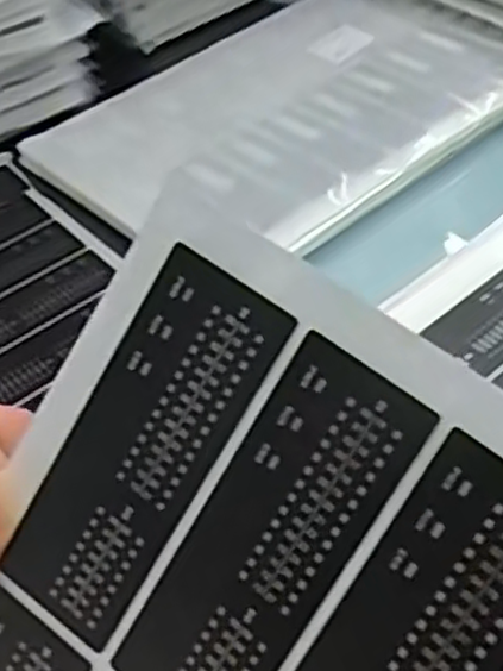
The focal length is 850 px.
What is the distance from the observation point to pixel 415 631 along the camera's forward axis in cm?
16.4

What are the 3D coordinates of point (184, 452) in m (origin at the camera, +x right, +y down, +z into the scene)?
(-0.015, 0.027, 0.196)

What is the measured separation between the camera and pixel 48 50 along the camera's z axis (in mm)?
542

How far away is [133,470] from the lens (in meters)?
0.200

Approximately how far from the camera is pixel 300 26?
59.8 cm

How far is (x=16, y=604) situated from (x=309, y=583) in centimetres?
8.0

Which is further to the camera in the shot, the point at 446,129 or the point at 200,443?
the point at 446,129

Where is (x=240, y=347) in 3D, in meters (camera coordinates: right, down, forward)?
(-0.002, 0.003, 0.191)

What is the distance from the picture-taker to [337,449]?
180 mm

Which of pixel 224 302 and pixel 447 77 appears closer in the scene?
pixel 224 302

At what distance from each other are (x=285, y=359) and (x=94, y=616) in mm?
78

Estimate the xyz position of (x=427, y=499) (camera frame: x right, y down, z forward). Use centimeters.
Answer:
(3.6, 3.3, 16.8)

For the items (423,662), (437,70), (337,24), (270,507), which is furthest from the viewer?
(337,24)

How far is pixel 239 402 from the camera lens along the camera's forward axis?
0.627ft

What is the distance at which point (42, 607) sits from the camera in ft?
0.682

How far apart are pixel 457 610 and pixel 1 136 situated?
1.541ft

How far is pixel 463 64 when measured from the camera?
53.9cm

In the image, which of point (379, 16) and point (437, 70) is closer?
point (437, 70)

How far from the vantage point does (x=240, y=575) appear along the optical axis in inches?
7.31

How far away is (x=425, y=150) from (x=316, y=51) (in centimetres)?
13.1

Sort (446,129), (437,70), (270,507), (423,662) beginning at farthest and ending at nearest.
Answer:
(437,70) → (446,129) → (270,507) → (423,662)

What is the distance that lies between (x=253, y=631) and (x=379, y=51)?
0.471m
